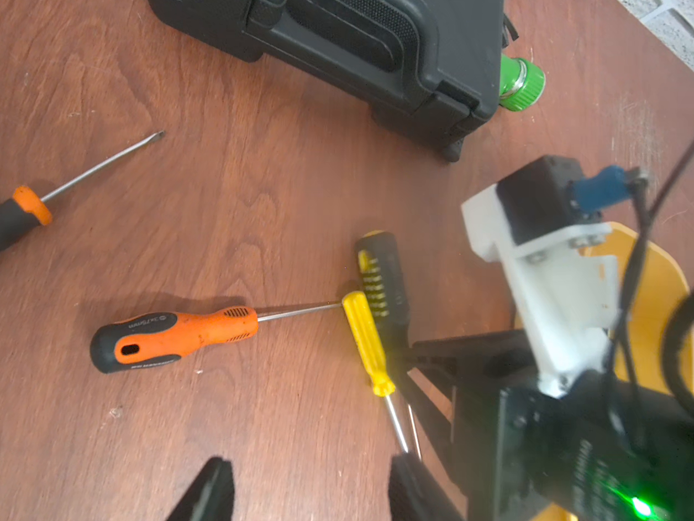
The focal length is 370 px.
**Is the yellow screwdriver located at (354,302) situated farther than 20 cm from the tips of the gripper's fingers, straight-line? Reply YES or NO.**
NO

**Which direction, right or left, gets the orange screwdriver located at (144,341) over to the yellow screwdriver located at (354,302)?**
Right

